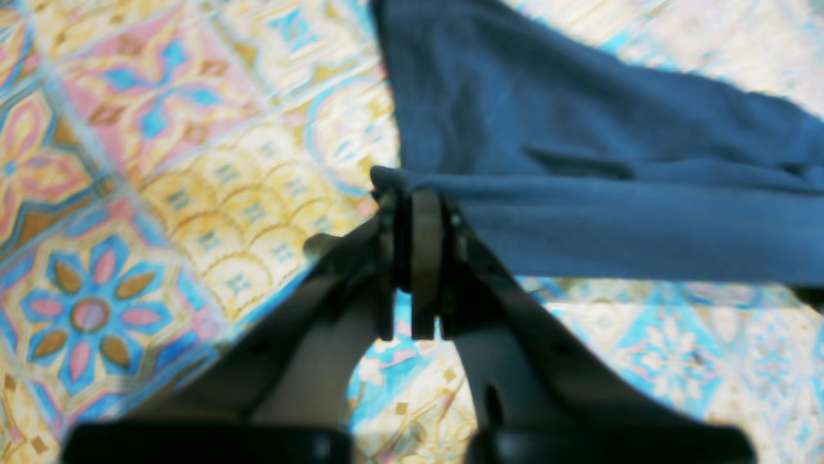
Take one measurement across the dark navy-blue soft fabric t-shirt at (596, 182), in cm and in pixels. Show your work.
Physical size ≈ 18.0 cm
Endpoints: (593, 276), (601, 52)
Apparent size = √((601 − 593)² + (276 − 52)²) = 224 px
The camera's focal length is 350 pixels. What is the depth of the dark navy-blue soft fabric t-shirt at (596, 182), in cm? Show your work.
Distance from the camera = focal length × physical size / apparent size = 350 × 18.0 / 224 = 28.1 cm
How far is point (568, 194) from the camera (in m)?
0.241
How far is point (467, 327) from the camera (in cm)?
9.2
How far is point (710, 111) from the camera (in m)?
0.324
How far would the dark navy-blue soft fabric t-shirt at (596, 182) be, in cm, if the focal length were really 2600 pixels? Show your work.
Distance from the camera = focal length × physical size / apparent size = 2600 × 18.0 / 224 = 208.9 cm
